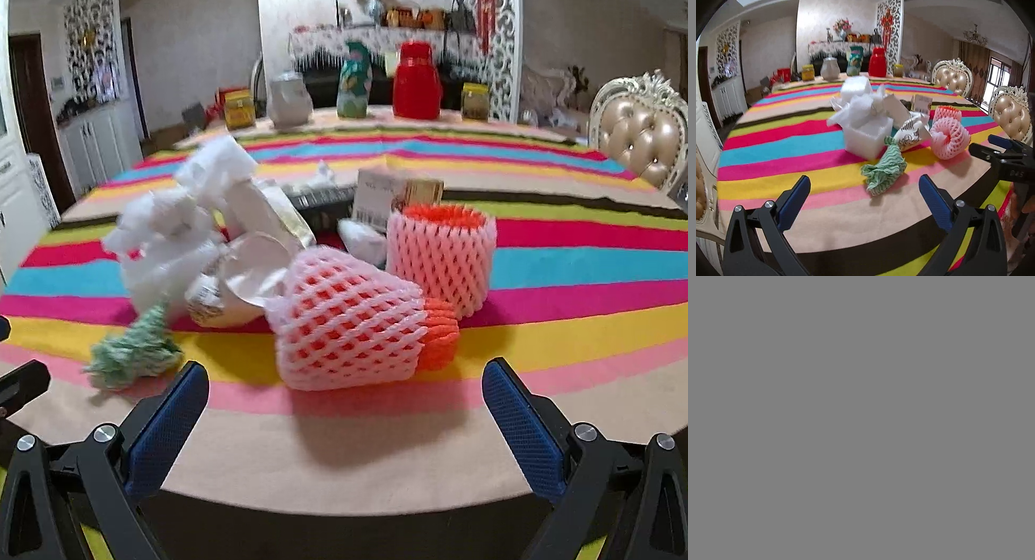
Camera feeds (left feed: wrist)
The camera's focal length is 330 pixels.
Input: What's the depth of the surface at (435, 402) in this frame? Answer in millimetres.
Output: about 184 millimetres
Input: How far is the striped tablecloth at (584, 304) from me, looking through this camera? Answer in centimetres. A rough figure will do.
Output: about 24 centimetres
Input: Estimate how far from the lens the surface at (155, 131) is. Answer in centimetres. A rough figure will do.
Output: about 345 centimetres
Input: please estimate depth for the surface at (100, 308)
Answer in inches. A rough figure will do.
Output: about 10 inches
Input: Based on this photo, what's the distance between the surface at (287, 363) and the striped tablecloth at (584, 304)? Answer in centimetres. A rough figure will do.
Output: about 26 centimetres
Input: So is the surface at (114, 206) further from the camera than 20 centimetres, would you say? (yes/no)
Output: yes
